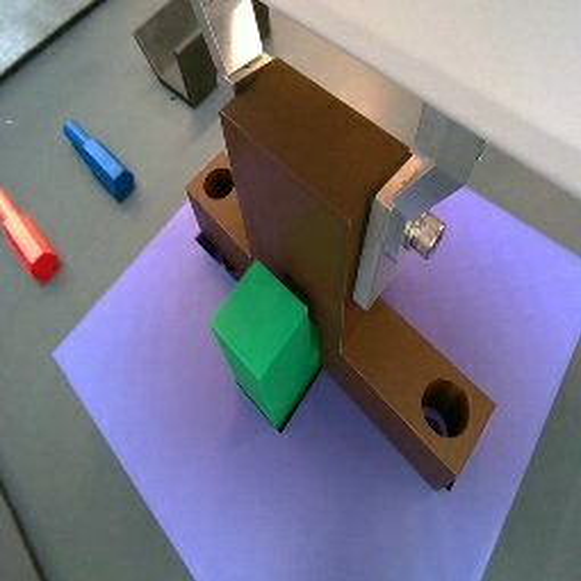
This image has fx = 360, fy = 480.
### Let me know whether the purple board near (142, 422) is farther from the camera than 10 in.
no

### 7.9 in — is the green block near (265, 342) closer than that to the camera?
yes

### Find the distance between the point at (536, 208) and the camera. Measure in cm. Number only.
28.5

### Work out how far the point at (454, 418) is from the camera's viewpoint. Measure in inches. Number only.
7.0

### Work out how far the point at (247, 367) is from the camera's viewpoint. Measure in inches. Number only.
5.6

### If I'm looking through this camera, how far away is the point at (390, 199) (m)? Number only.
0.113

